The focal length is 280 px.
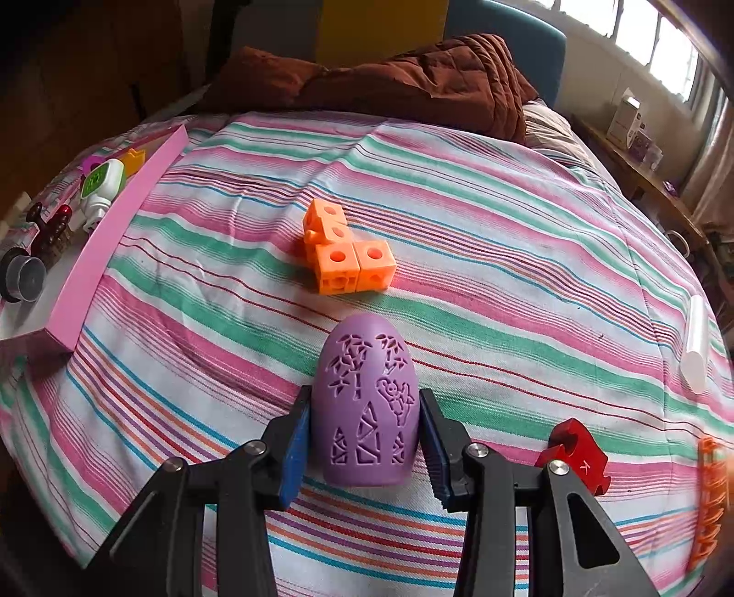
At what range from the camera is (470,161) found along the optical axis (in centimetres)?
24.6

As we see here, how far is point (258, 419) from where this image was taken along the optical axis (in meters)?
0.111

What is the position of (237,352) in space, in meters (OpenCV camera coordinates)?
(-0.061, 0.015, 0.127)

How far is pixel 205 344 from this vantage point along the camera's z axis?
0.126 metres

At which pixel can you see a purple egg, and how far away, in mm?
(365, 400), 97 mm

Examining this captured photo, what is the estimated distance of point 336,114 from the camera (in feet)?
0.957

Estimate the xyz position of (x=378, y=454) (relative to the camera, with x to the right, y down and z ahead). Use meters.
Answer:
(0.005, 0.046, 0.090)

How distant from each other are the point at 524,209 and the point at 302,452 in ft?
0.831

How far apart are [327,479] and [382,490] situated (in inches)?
0.96

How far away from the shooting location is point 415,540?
88 mm

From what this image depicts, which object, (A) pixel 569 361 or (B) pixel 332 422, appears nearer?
(B) pixel 332 422

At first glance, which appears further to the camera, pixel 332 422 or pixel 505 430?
pixel 505 430

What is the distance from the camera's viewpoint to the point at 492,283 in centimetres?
16.1

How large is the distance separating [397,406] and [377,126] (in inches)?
12.02

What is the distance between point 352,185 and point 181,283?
0.144 meters

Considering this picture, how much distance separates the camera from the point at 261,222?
17.5cm

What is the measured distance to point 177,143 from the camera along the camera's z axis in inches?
8.91

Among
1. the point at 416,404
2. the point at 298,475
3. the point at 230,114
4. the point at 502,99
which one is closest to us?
the point at 298,475
